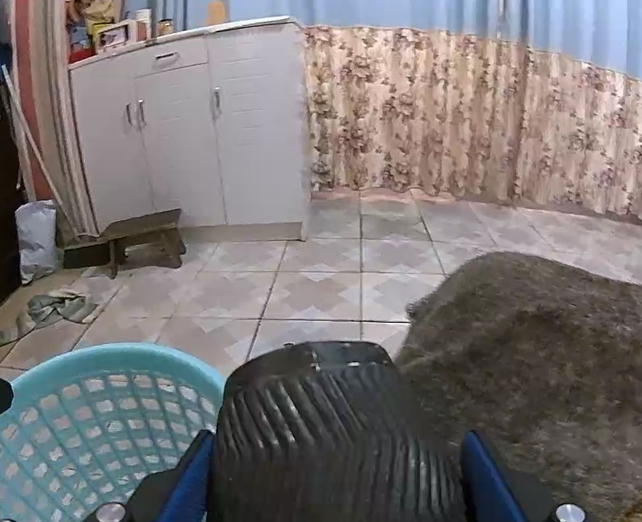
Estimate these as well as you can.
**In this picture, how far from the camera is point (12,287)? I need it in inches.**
57.5 in or so.

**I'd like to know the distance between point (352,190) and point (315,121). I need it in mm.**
Around 449 mm, point to point.

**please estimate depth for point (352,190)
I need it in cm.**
About 227.0 cm from the camera.

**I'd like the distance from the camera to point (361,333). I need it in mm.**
It's roughly 1144 mm from the lens.

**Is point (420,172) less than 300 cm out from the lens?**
Yes

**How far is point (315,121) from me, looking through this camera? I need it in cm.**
Point (315,121) sits about 209.8 cm away.

